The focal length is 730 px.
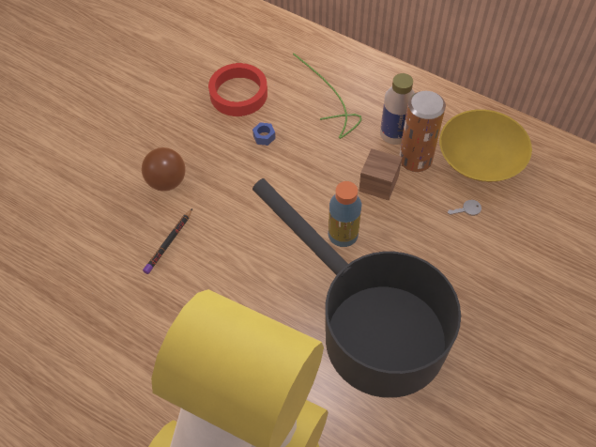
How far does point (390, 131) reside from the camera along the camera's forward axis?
1.160 metres

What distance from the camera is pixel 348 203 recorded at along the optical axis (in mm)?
998

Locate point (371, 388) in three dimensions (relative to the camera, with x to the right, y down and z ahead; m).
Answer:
(0.094, 0.211, 0.937)

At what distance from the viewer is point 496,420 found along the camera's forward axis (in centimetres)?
94.1

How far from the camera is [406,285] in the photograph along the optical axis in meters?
1.023

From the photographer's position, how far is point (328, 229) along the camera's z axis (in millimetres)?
1073

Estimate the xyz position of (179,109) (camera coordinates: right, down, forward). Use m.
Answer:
(-0.198, -0.191, 1.229)

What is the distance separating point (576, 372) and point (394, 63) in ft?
1.962

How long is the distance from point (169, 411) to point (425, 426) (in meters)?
0.333

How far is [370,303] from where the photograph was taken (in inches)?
40.44

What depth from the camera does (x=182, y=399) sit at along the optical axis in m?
0.551

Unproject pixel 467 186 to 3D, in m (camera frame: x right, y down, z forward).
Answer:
(0.262, -0.057, 1.138)

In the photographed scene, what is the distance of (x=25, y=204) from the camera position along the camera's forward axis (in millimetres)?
1129

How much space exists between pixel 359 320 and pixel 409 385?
0.128 m

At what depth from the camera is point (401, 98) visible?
1.103 meters

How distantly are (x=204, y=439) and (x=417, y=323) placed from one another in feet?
1.550
